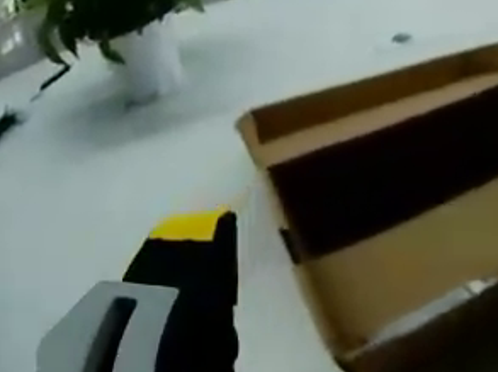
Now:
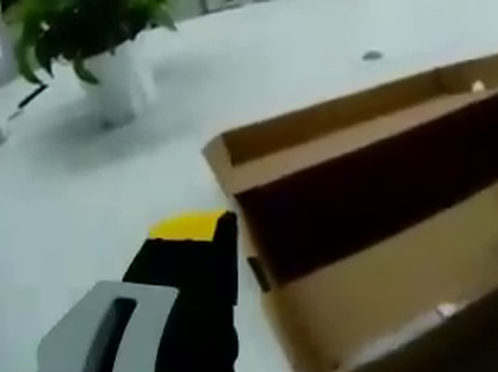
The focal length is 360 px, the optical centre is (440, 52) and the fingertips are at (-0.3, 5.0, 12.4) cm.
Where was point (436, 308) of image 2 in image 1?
[465, 285]
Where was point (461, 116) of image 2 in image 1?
[491, 96]
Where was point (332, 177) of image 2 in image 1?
[362, 153]
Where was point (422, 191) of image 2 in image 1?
[453, 168]
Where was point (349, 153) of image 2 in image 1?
[379, 130]
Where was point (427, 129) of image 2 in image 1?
[457, 108]
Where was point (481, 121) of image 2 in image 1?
out of view
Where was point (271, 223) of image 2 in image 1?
[301, 197]
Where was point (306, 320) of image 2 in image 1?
[336, 294]
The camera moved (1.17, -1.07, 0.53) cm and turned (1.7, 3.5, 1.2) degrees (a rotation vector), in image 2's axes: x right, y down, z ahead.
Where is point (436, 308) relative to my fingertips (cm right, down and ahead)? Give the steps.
In image 1: (465, 285)
Lens distortion: too large to triangulate
Depth ≈ 20.1 cm
Right of the camera ≈ -0.3 cm
Down from the camera ≈ 17.5 cm
From the fingertips = (right, down, depth) − fingertips = (-0.3, 17.5, 20.1) − (-0.3, 5.0, 12.4) = (0.0, 12.5, 7.7) cm
Is that point where the fingertips would close? no
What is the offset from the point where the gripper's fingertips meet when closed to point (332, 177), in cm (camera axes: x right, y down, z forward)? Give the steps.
In image 1: (362, 153)
Lens distortion: too large to triangulate
Depth ≈ 26.4 cm
Right of the camera ≈ -8.6 cm
Down from the camera ≈ 9.9 cm
From the fingertips = (right, down, depth) − fingertips = (-8.6, 9.9, 26.4) − (-0.3, 5.0, 12.4) = (-8.3, 4.9, 14.0) cm
Is that point where the fingertips would close? no
